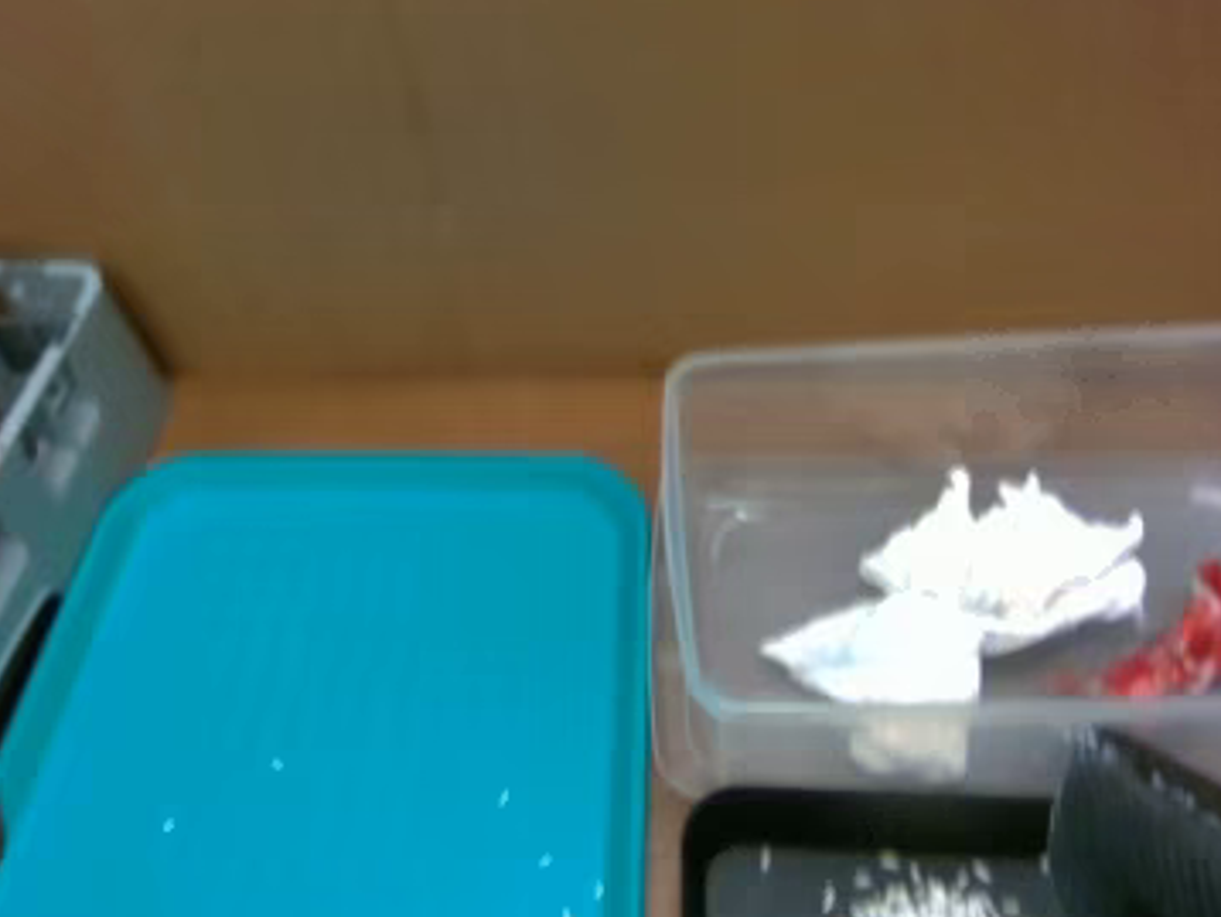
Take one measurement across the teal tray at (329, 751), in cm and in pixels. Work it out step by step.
Real size: about 30.6 cm
Opposite edges: (14, 721), (644, 726)
Size in pixels = sqrt((644 - 14)^2 + (726 - 721)^2) = 630 px
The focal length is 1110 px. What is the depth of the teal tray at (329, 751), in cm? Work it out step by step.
Depth = focal length * real size / size in pixels = 1110 * 30.6 / 630 = 53.9 cm
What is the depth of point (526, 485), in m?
0.608
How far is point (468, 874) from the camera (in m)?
0.471
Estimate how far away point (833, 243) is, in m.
0.579
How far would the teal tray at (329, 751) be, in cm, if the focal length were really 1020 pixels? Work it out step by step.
Depth = focal length * real size / size in pixels = 1020 * 30.6 / 630 = 49.5 cm
